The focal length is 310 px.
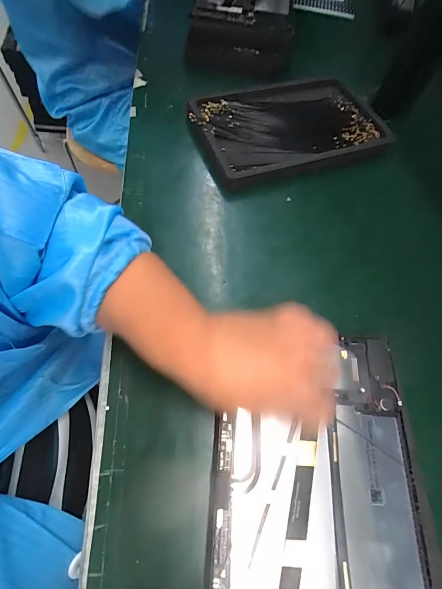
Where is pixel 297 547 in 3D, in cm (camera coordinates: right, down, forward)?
(5.3, 17.5, 21.8)

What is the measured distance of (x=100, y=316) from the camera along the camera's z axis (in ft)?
0.77

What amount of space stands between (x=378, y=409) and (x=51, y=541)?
27.2cm

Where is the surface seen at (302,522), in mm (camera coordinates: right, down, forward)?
(58, 163, 224)

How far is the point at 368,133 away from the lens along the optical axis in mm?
432

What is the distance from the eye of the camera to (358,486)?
9.37 inches

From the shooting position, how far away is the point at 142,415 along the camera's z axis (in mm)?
276

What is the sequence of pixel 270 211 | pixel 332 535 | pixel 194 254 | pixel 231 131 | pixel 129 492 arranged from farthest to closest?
pixel 231 131, pixel 270 211, pixel 194 254, pixel 129 492, pixel 332 535

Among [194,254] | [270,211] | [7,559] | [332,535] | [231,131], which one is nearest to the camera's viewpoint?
[7,559]

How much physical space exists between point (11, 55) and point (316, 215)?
4.421 ft

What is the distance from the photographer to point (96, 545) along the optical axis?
0.23m

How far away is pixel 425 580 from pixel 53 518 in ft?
0.88

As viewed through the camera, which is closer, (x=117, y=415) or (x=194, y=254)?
(x=117, y=415)

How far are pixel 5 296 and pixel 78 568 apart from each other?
0.23m

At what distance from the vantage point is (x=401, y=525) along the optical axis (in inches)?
9.04

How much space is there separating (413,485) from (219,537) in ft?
0.50

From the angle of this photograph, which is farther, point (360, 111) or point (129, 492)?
point (360, 111)

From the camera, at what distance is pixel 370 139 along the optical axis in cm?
42.5

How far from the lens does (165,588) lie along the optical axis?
0.23m

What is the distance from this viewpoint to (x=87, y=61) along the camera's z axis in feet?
2.04

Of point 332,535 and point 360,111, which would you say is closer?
point 332,535

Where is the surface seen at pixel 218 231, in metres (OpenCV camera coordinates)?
(-0.003, -0.072, 0.361)

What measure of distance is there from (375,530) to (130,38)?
2.416 ft
